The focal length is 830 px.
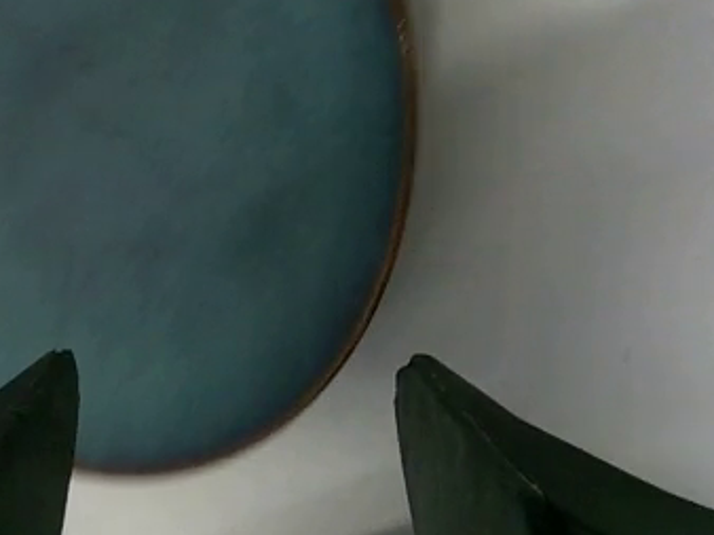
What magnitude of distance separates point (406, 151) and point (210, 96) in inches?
2.24

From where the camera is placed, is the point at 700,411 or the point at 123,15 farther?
the point at 123,15

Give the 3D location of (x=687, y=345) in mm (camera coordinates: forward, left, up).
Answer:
(200, -75, -18)

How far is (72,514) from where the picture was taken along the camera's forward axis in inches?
11.43

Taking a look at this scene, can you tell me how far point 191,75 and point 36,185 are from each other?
0.220ft

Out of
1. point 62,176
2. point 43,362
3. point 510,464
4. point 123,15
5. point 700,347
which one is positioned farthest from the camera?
point 62,176

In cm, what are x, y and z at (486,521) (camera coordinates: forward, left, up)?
(9.4, -1.4, -2.8)

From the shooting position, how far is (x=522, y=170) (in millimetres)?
201

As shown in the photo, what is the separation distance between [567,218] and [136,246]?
0.122 m

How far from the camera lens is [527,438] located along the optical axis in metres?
0.104

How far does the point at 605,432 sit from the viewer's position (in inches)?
8.37

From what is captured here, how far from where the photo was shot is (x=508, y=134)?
7.87 inches

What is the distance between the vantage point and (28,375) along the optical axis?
0.408 feet

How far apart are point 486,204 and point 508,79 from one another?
0.030 metres

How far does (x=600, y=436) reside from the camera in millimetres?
213

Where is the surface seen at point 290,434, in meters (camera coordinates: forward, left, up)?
(0.246, 0.020, -0.049)

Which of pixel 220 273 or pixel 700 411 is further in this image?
pixel 220 273

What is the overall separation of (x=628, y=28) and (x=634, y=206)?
0.039 m

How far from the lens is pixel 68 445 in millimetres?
131

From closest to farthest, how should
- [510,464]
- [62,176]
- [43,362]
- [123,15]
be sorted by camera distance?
[510,464]
[43,362]
[123,15]
[62,176]

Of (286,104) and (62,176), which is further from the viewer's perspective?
(62,176)

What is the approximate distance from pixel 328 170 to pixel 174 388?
0.272 feet

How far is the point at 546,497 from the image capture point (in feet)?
0.278
